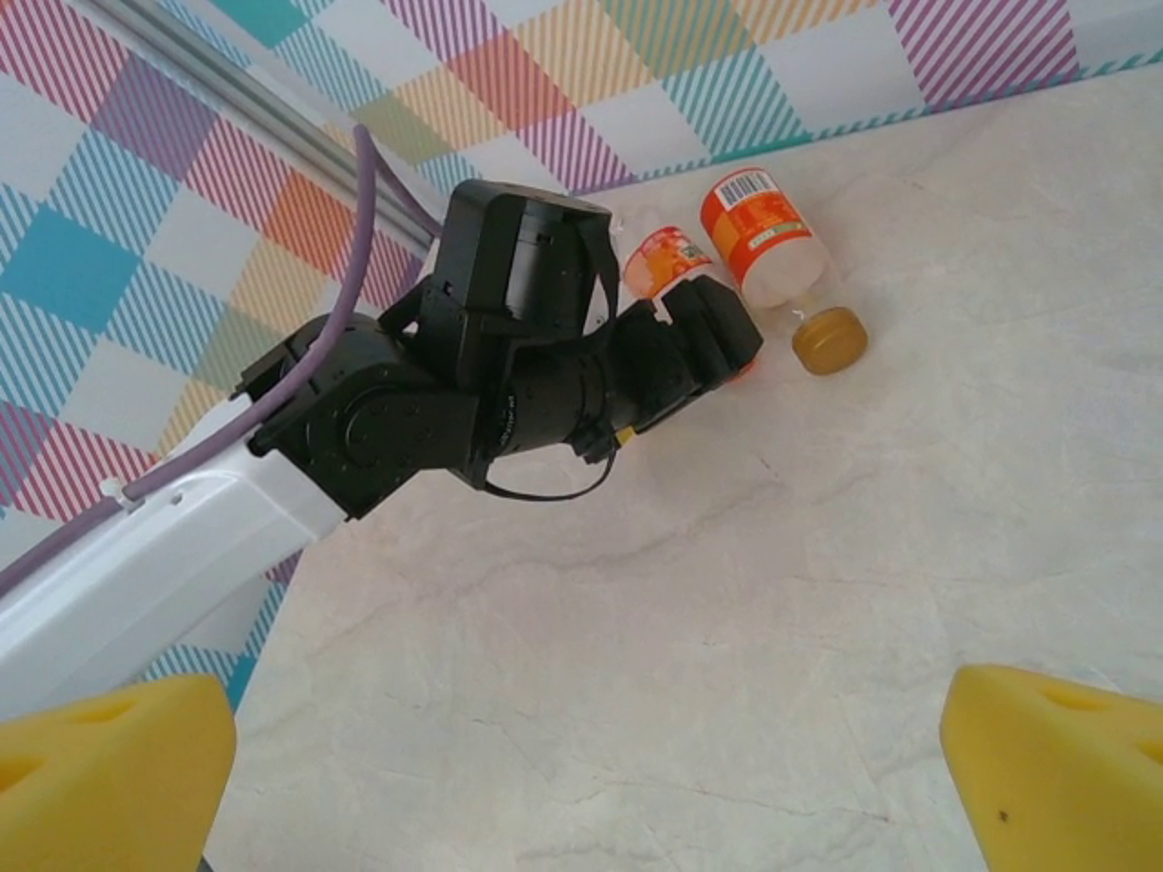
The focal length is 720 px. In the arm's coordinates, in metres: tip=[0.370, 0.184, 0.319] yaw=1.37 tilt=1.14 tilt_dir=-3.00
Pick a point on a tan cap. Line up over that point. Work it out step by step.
Tan cap: at (829, 340)
Spot straight below the gripper: (1018, 827)
Gap right in the image ≈ -0.015 m
Gap up in the image ≈ 0.245 m
Image right, in the arm's axes = (cos(yaw), sin(yaw)) = (cos(1.37), sin(1.37)) = (0.199, 0.980)
Image up, in the arm's axes = (-sin(yaw), cos(yaw)) = (-0.980, 0.199)
Move = gap right × image right + gap up × image up = -0.015 × (0.199, 0.980) + 0.245 × (-0.980, 0.199) = (-0.243, 0.034) m
New position = tip + move = (0.370, 0.184) + (-0.243, 0.034) = (0.127, 0.218) m
Length of the move = √((-0.243)² + 0.034²) = 0.245 m
Lined up before moving (within 0.02 m)? 0.245 ≥ 0.02, so no
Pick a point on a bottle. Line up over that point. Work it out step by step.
Bottle: at (782, 267)
Spot straight below the gripper: (1018, 827)
Gap right in the image ≈ -0.030 m
Gap up in the image ≈ 0.309 m
Image right, in the arm's axes = (cos(yaw), sin(yaw)) = (cos(1.37), sin(1.37)) = (0.199, 0.980)
Image up, in the arm's axes = (-sin(yaw), cos(yaw)) = (-0.980, 0.199)
Move = gap right × image right + gap up × image up = -0.030 × (0.199, 0.980) + 0.309 × (-0.980, 0.199) = (-0.309, 0.032) m
New position = tip + move = (0.370, 0.184) + (-0.309, 0.032) = (0.061, 0.216) m
Length of the move = √((-0.309)² + 0.032²) = 0.311 m
Lined up before moving (within 0.02 m)? 0.311 ≥ 0.02, so no
